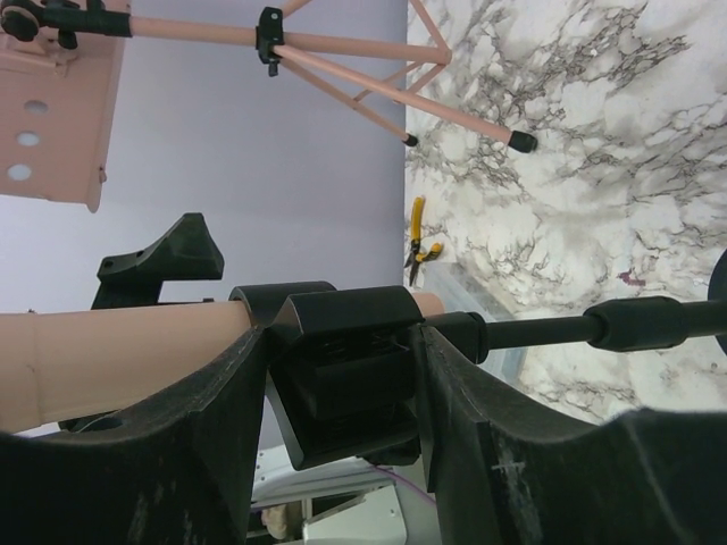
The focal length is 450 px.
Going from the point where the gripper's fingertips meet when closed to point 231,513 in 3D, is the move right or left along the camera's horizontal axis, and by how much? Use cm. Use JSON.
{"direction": "left", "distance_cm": 2.1}

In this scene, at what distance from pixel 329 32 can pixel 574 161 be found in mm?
577

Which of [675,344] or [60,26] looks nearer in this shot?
[675,344]

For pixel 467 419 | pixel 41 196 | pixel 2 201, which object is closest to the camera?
pixel 467 419

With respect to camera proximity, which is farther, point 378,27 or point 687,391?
point 378,27

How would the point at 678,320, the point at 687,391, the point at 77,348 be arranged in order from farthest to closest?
the point at 687,391
the point at 678,320
the point at 77,348

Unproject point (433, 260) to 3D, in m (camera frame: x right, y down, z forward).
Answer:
(0.107, -0.025, 0.722)

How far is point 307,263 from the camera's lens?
2.823ft

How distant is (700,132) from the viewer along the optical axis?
11.70 inches

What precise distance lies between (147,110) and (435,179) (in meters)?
0.499

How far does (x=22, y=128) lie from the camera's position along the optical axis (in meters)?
0.430

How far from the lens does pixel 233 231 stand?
814 millimetres

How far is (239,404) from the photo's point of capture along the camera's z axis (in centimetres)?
9.9

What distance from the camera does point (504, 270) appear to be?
53.1 cm

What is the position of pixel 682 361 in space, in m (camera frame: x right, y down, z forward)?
(0.227, 0.062, 0.317)

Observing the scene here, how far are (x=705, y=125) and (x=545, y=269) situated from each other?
19.3 centimetres

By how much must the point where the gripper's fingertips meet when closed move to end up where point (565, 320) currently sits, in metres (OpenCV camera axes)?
(0.097, 0.001, 0.054)

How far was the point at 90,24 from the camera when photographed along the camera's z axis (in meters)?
0.459

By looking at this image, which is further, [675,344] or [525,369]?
[525,369]

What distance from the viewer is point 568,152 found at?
419mm

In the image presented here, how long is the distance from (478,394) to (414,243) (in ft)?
2.286

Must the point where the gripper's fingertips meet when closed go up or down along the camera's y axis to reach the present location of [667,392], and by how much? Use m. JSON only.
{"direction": "down", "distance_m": 0.068}

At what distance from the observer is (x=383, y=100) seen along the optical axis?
33.25 inches

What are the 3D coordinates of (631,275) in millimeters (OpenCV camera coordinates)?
(213, 0, 356)

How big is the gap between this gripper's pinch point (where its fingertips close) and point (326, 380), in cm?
2.6

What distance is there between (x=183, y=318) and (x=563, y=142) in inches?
15.22
